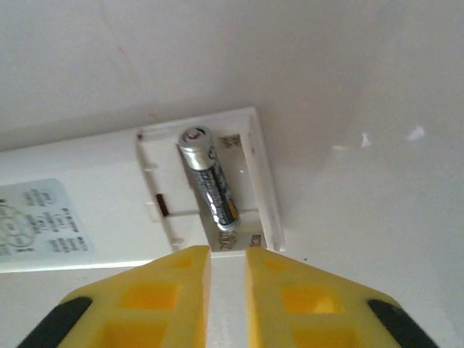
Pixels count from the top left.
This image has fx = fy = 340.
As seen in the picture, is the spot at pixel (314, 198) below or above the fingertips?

Above.

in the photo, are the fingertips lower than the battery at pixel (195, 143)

Yes.

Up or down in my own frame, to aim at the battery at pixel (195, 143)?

Up.

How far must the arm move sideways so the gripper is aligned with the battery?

1.0cm to the left.

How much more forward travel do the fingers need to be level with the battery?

1.8cm.

